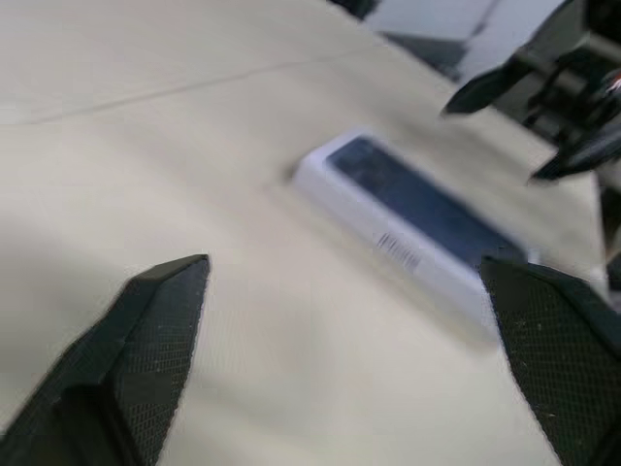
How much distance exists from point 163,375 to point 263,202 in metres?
0.174

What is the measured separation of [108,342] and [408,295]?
0.197m

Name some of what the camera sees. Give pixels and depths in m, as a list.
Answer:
- box [408, 238]: 0.234 m

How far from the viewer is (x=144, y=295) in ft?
0.229

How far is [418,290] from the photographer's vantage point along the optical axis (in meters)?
0.241

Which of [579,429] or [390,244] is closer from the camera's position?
[579,429]

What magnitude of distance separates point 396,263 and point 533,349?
0.548ft

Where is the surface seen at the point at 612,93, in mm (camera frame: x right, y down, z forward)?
(184, -86, 230)

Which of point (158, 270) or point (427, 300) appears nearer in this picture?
point (158, 270)

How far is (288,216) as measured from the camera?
0.239 meters

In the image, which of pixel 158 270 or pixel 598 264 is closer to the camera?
pixel 158 270

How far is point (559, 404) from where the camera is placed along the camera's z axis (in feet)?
0.227

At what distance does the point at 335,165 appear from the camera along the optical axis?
0.837ft

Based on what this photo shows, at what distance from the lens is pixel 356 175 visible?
10.13 inches

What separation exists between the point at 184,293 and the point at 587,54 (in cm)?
28.2

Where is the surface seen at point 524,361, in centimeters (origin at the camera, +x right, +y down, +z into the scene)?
(4.6, 2.7, 8.1)

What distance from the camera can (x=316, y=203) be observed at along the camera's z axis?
0.257m

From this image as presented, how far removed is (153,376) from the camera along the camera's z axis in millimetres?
67
